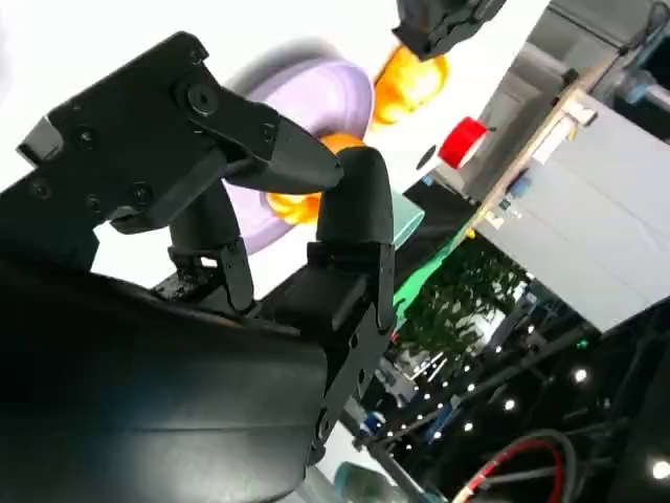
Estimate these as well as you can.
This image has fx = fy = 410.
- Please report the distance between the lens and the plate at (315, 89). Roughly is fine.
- The plate at (315, 89) sits about 0.3 m away.
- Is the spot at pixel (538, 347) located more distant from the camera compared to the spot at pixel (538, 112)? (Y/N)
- Y
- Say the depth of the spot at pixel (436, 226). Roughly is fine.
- Looks like 1.1 m.
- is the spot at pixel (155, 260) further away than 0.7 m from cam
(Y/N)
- N
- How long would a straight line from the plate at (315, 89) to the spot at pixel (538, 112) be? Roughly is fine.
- That's roughly 2.0 m.
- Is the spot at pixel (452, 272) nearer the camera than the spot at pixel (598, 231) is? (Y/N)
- N
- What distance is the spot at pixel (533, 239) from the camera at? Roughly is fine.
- Its depth is about 2.5 m.
